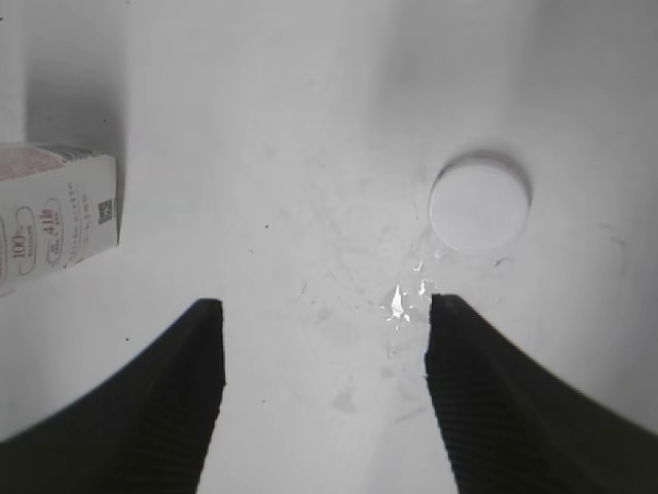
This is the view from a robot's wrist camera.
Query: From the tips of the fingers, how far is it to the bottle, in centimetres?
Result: 15.9
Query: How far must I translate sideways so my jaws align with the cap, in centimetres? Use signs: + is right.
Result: 6.4
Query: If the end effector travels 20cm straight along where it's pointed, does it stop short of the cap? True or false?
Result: False.
